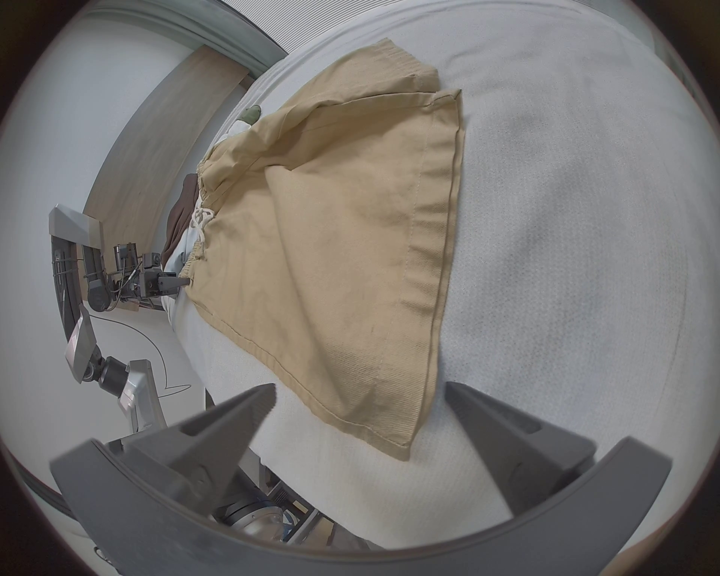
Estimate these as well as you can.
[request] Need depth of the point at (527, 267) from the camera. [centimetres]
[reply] Around 7.4 cm.
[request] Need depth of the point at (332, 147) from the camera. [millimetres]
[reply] Looks like 159 mm.
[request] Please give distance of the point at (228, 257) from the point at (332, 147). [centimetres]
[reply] The distance is about 20.4 cm.
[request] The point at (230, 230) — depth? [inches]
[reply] The camera is 10.0 in from the point at (230, 230).
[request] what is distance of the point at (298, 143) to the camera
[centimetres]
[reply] Maybe 16.1 cm.
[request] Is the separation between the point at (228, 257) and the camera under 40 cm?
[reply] Yes.
